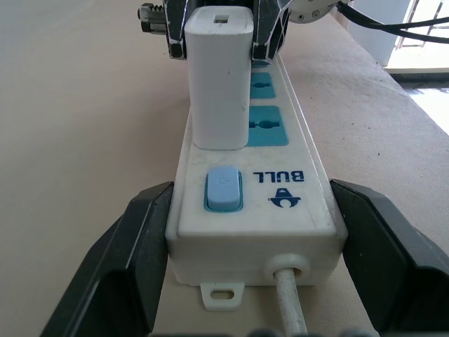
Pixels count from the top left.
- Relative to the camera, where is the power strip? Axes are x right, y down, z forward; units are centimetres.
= (2.0, 1.8, 8.7)
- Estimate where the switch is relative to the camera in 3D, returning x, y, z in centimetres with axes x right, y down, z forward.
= (0.0, 0.8, 9.4)
